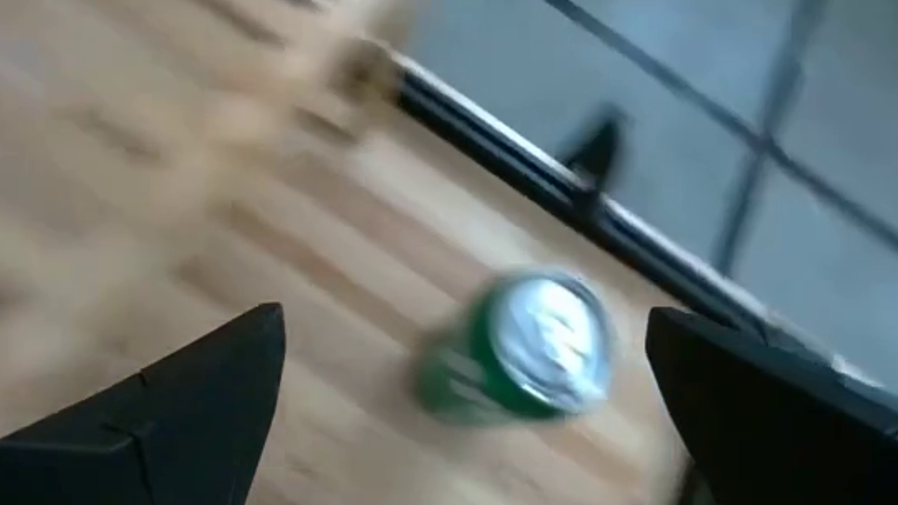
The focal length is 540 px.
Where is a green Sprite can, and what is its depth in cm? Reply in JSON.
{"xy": [515, 367], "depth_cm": 21.2}
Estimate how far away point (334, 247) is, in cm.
33.9
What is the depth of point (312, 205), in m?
0.344
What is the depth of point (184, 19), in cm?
17.4
